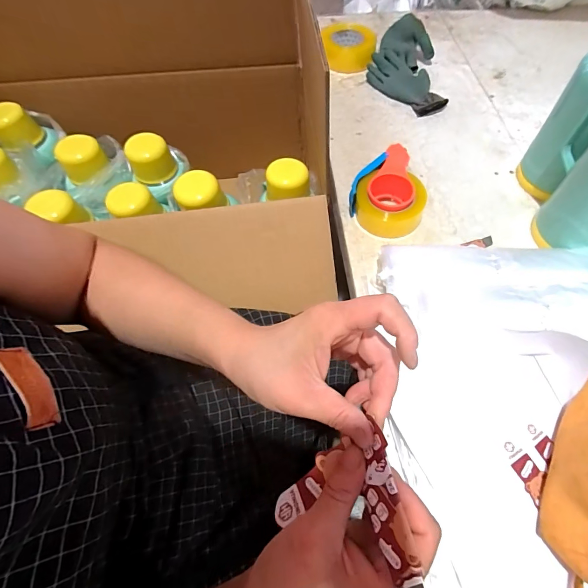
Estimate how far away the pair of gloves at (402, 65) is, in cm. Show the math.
Edges: (401, 17), (428, 115)
Real size ~ 23.8 cm
Size in the image = sqrt((428 - 401)**2 + (115 - 17)**2) = 102 px
Focal length ~ 350 px
Distance = focal length * real size / size in the image = 350 * 23.8 / 102 = 81.7 cm
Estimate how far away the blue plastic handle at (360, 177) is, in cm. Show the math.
Edges: (384, 151), (349, 215)
Real size ~ 12.8 cm
Size in the image = sqrt((384 - 349)**2 + (215 - 151)**2) = 73 px
Distance = focal length * real size / size in the image = 350 * 12.8 / 73 = 61.4 cm
